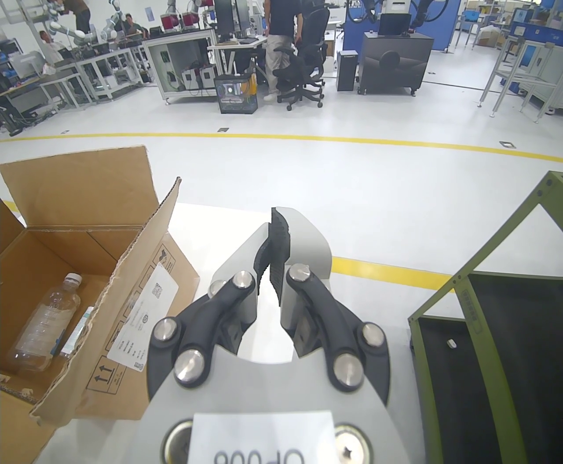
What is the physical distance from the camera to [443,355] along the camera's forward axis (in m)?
0.681

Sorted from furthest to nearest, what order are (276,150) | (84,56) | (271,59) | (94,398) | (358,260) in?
1. (84,56)
2. (271,59)
3. (276,150)
4. (358,260)
5. (94,398)

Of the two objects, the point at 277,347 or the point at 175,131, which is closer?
the point at 277,347

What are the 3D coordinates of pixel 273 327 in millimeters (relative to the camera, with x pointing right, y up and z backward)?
(-3, -181, -357)

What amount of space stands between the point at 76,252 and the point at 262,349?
0.407 meters

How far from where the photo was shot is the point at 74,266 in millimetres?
438

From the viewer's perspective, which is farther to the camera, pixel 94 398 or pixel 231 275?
pixel 94 398

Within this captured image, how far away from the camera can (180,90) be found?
3271 mm

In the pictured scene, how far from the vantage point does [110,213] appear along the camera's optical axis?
0.324m

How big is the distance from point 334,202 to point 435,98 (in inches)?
103.03

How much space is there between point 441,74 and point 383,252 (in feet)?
13.608

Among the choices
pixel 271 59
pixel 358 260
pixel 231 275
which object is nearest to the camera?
pixel 231 275

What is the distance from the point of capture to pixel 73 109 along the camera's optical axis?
12.771ft

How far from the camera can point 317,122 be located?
2.441 m

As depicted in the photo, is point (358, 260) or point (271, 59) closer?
point (358, 260)

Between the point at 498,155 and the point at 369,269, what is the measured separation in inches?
71.84

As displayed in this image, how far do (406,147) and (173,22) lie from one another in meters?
3.439

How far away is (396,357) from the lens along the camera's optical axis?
0.804 meters

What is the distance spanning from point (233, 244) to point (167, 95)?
381.3 centimetres

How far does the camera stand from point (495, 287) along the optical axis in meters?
0.511

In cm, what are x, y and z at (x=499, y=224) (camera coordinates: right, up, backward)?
(142.5, -1.9, -121.9)

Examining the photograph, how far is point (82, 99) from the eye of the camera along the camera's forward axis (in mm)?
3945

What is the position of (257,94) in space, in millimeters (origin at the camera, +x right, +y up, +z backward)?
(-271, 1970, -3216)
